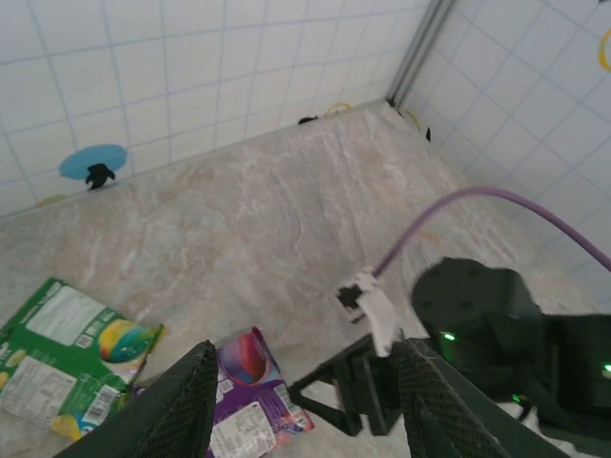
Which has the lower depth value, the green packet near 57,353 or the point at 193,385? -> the point at 193,385
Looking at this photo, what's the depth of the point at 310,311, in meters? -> 0.50 meters
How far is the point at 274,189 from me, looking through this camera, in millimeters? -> 604 millimeters
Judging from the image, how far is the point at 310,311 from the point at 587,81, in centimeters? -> 55 centimeters
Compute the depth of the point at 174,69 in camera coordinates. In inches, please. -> 19 inches
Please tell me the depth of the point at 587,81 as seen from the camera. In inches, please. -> 23 inches
